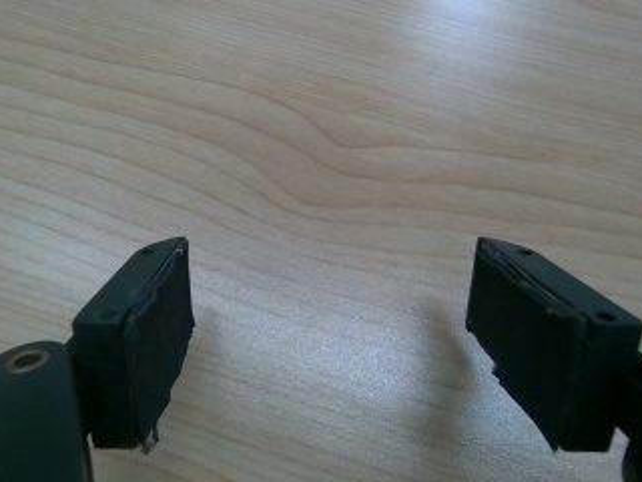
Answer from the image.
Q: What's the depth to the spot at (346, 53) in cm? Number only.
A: 16.3
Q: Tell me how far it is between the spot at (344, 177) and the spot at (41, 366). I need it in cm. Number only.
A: 9.8
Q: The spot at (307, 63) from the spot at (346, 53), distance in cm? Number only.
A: 1.5
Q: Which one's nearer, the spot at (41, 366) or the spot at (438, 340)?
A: spot at (41, 366)
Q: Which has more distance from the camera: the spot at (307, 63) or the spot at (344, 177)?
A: spot at (307, 63)
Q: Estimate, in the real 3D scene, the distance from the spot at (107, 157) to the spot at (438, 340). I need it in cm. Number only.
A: 11.3
